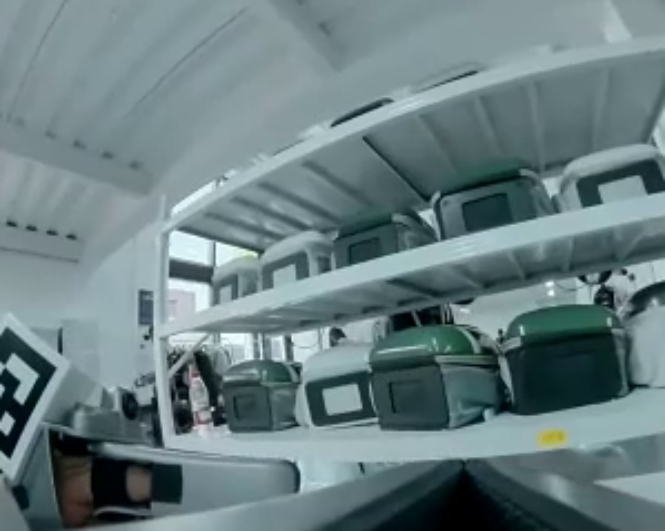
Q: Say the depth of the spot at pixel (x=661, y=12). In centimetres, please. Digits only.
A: 79.0
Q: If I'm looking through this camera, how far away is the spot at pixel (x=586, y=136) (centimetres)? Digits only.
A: 89.8
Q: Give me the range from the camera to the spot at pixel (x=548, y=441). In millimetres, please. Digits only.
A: 497
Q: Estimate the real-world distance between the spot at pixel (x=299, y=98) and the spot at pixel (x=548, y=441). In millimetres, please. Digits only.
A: 2068
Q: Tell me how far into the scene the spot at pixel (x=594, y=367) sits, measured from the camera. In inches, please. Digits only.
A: 22.0
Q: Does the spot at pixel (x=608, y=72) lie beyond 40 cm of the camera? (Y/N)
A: Y
